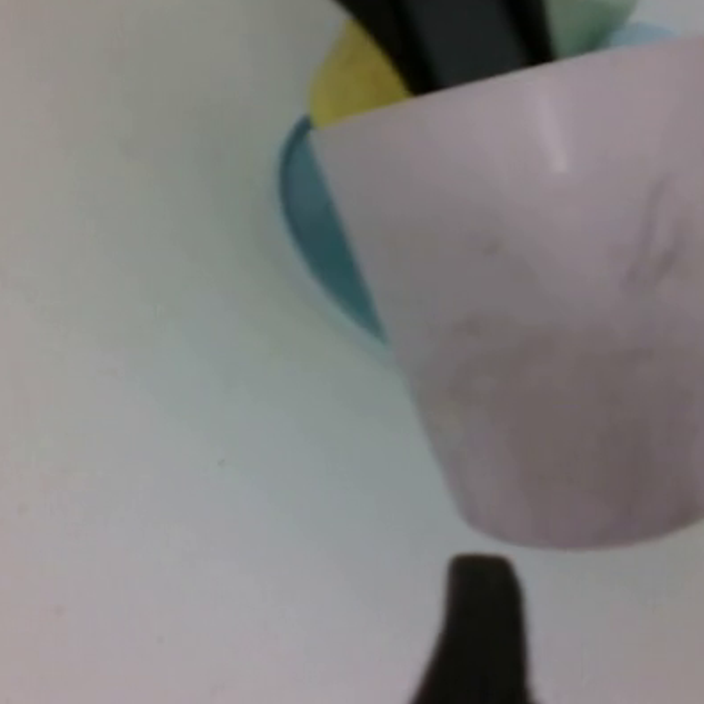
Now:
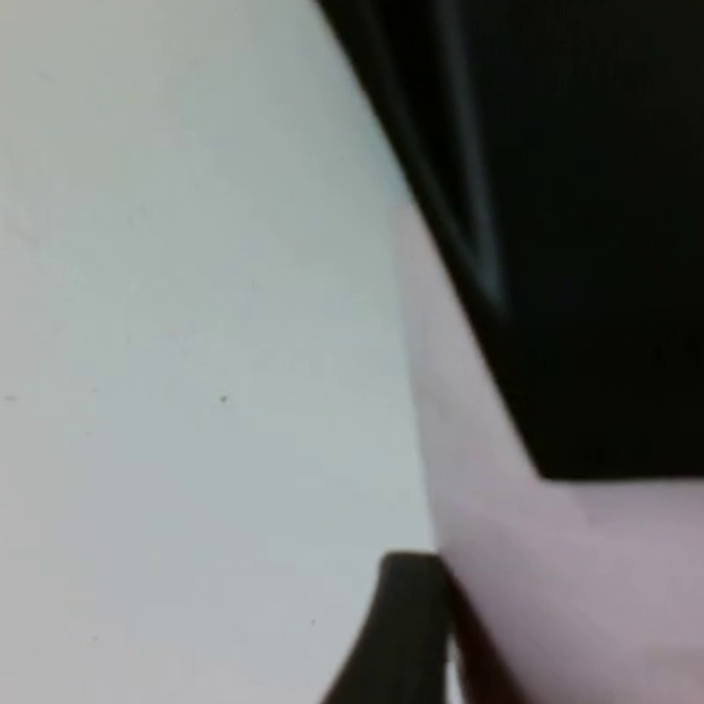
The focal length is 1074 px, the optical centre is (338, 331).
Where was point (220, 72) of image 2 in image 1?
[192, 229]
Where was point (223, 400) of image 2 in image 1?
[231, 465]
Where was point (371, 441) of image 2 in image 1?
[344, 488]
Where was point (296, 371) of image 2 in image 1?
[281, 441]
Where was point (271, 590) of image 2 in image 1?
[289, 602]
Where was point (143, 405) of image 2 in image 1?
[173, 472]
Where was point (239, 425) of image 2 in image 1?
[246, 482]
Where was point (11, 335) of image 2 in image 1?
[67, 427]
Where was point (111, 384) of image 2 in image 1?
[147, 458]
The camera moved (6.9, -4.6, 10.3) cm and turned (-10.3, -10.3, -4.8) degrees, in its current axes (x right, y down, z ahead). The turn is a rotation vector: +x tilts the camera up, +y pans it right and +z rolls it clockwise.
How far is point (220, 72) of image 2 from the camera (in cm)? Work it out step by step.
Match in image 1: (192, 229)
Lens distortion: small
With the camera's turn undone = (192, 229) rotated by (10.3, 10.3, 4.8) degrees = (402, 26)
Disparity in x = 402 - 220 = 182 px
Pixels from centre = 402 - 338 = 64 px
Depth = (focal length × move right - pixels from centre × move ahead) / disparity = (1074 × 6.9 - 64 × 10.3) / 182 = (7410.6 - 659.2) / 182 = 6751.4 / 182 = 37.1 cm
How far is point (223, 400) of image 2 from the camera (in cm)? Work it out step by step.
Match in image 1: (231, 465)
Lens distortion: small
With the camera's turn undone = (231, 465) rotated by (10.3, 10.3, 4.8) degrees = (422, 270)
Disparity in x = 422 - 223 = 199 px
Pixels from centre = 422 - 338 = 84 px
Depth = (focal length × move right - pixels from centre × move ahead) / disparity = (1074 × 6.9 - 84 × 10.3) / 199 = (7410.6 - 865.2) / 199 = 6545.4 / 199 = 32.9 cm
